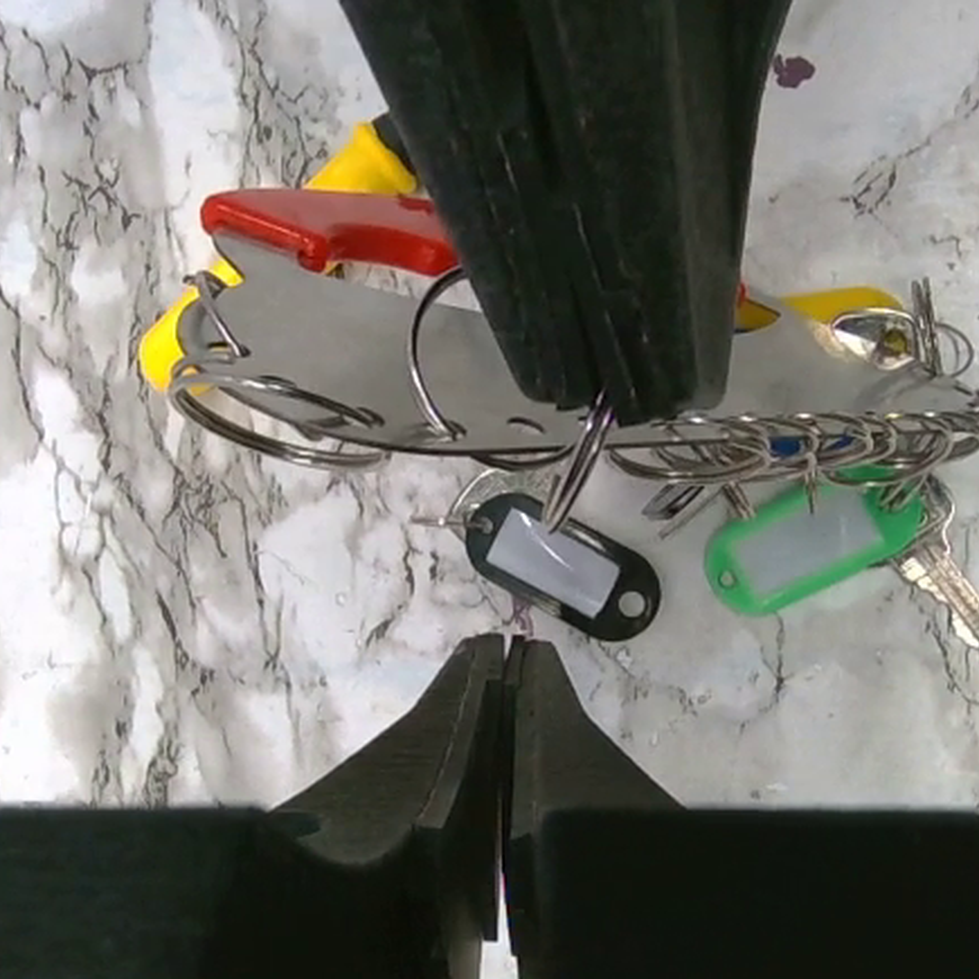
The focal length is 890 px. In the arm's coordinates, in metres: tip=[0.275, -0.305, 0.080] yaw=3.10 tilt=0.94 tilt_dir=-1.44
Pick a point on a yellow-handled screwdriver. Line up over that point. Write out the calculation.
Yellow-handled screwdriver: pixel (363, 165)
Where the gripper would land: (576, 643)
Gap right in the picture ≈ -0.047 m
Gap up in the picture ≈ 0.110 m
Picture right, in the arm's axes = (cos(yaw), sin(yaw)) = (cos(3.10), sin(3.10)) = (-0.999, 0.042)
Picture up, in the arm's axes = (-sin(yaw), cos(yaw)) = (-0.042, -0.999)
Move = gap right × picture right + gap up × picture up = -0.047 × (-0.999, 0.042) + 0.110 × (-0.042, -0.999) = (0.042, -0.112) m
Goal = tip + move = (0.275, -0.305) + (0.042, -0.112) = (0.317, -0.417) m
Distance to move = √(0.042² + (-0.112)²) = 0.120 m
Lined up before the move (within 0.02 m)? 0.120 ≥ 0.02, so no
